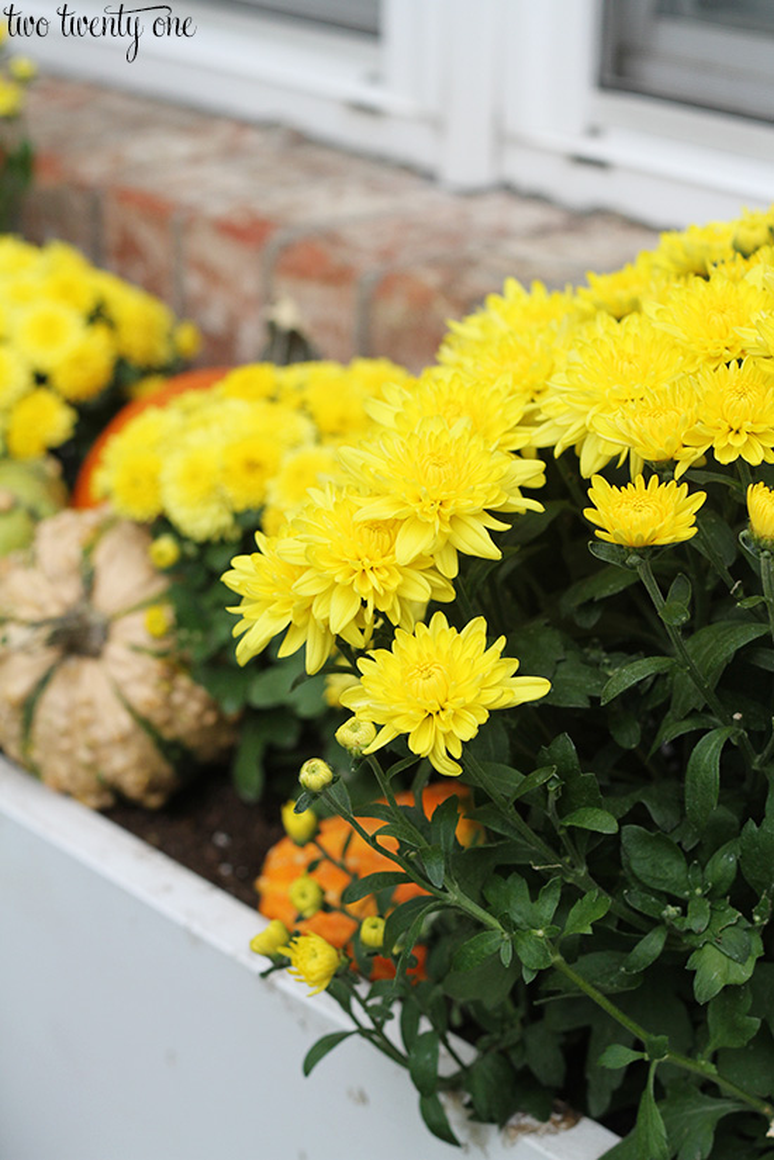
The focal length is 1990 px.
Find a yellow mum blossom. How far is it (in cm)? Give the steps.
Pixel: (438, 689)
Edge pixels: (348, 707), (543, 678)
Span in the image = √((543 - 348)² + (707 - 678)²) = 197 px
Physical span ≈ 5.4 cm
Distance = focal length · physical span / span in the image = 1990 · 5.4 / 197 = 54.5 cm
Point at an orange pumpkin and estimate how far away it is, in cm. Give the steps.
Pixel: (338, 878)
Edge pixels: (265, 914), (465, 802)
Span in the image = √((465 - 265)² + (914 - 802)²) = 229 px
Physical span ≈ 8.6 cm
Distance = focal length · physical span / span in the image = 1990 · 8.6 / 229 = 74.7 cm
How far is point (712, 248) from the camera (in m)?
0.643
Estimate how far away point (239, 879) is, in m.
0.818
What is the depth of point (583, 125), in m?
0.991
